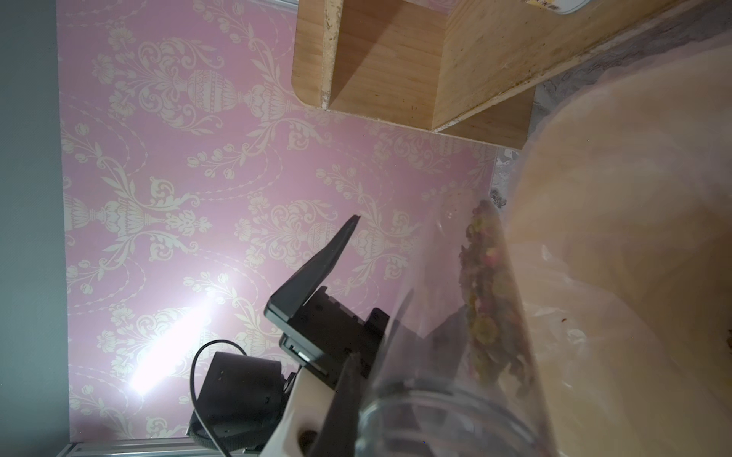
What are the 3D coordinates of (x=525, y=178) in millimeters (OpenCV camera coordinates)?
(122, -33, 197)

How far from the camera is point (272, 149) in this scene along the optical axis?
59.3cm

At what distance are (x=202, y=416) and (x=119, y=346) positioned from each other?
679mm

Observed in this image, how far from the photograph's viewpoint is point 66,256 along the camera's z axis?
21.94 inches

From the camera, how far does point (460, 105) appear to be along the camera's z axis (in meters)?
0.40

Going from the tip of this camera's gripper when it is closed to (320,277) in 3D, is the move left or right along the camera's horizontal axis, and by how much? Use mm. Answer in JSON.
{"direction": "left", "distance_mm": 33}

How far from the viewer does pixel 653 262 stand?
0.23 metres

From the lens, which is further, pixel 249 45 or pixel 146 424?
pixel 146 424

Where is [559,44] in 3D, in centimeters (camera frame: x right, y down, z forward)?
(17.7, -15.4, 23.5)

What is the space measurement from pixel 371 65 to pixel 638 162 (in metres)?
0.40

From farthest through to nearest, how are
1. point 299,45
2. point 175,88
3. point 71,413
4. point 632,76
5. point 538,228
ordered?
point 71,413 > point 175,88 > point 299,45 > point 538,228 > point 632,76

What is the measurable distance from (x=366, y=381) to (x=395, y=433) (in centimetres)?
2.2

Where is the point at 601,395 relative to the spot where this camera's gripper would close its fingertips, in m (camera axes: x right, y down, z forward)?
(0.142, 0.047, 0.061)

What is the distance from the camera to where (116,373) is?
0.62 metres

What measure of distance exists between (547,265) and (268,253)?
58.2 cm

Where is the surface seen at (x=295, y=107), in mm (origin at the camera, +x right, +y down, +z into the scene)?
(-163, -249, 586)

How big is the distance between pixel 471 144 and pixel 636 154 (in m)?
0.52

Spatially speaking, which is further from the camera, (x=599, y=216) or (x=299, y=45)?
(x=299, y=45)

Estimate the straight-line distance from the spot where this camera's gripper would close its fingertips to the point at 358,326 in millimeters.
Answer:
103

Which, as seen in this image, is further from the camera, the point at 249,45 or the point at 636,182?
the point at 249,45

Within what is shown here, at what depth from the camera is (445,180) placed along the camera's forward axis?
0.68m

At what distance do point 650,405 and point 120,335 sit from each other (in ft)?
2.92

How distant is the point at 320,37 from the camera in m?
0.44

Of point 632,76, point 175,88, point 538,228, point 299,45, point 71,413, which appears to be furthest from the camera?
point 71,413

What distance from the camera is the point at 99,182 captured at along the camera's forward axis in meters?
0.54

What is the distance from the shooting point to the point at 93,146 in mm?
531

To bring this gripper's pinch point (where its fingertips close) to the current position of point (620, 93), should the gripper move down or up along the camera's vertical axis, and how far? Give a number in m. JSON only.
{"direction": "up", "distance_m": 0.118}
